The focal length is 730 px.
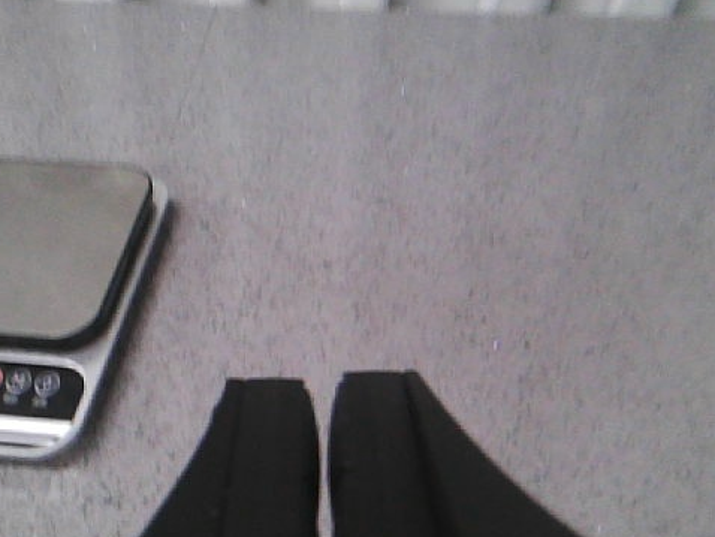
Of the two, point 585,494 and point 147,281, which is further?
point 147,281

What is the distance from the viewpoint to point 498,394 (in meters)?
0.402

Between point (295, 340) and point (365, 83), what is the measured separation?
282mm

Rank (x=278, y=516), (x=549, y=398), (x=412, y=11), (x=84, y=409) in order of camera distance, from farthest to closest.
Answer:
(x=412, y=11)
(x=549, y=398)
(x=84, y=409)
(x=278, y=516)

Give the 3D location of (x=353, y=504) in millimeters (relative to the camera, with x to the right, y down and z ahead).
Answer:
(-1, 27, 86)

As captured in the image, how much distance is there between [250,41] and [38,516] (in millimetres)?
458

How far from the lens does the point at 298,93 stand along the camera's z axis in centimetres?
59.8

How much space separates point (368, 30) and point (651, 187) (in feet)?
0.974

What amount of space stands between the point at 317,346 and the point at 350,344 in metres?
0.019

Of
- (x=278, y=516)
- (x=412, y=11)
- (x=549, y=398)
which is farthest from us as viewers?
(x=412, y=11)

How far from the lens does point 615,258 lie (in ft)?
1.577

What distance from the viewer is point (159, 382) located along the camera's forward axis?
1.282 ft

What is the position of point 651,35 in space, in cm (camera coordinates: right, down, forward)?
(27.2, -21.7, 69.8)

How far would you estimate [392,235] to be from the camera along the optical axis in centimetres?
48.3

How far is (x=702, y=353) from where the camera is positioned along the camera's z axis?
43.1 centimetres

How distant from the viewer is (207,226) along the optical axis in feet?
1.567

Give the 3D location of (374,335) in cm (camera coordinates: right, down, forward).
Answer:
(1.0, 3.8, 42.3)

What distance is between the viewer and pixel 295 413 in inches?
4.28

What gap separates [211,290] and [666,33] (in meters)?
0.513

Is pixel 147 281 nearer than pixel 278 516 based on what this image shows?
No

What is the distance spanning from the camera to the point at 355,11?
0.711 m

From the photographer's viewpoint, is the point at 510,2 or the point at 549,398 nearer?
the point at 549,398

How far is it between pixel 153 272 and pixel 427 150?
0.226 m
